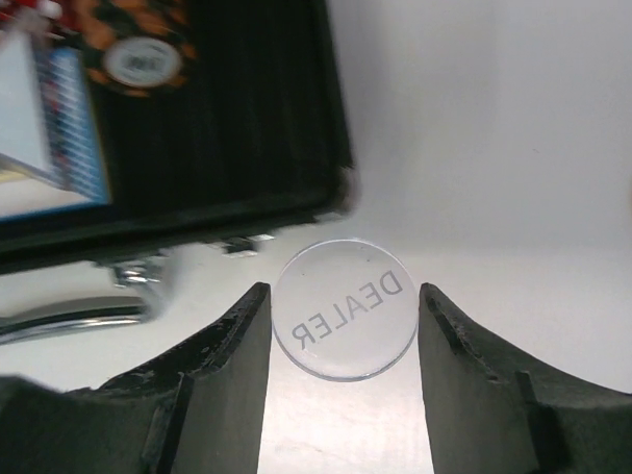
Q: How far is it from the surface at (x=15, y=85) over to the surface at (x=61, y=151)? No need to be exact. Tell me briefly.
A: Straight-line distance, the surface at (x=15, y=85) to the surface at (x=61, y=151): 3cm.
Q: How far is the surface at (x=410, y=426) from where the picture was taken? No need to be exact. Tell me briefly.
A: From the lens, the surface at (x=410, y=426) is about 21cm away.
Q: What is the distance between the surface at (x=410, y=426) and the surface at (x=208, y=231), measured point to point? No need to be exact. Use a full sentence.
A: The surface at (x=410, y=426) and the surface at (x=208, y=231) sit about 13cm from each other.
Q: Calculate the distance from the surface at (x=439, y=360) to the surface at (x=431, y=359). No need to be exact. Tell me briefly.
A: Straight-line distance, the surface at (x=439, y=360) to the surface at (x=431, y=359): 1cm.
Q: Which is more close to camera, the surface at (x=69, y=331) or the surface at (x=208, y=231)? Use a full sentence.
A: Of the surface at (x=69, y=331) and the surface at (x=208, y=231), the one in front from the camera's view is the surface at (x=208, y=231).
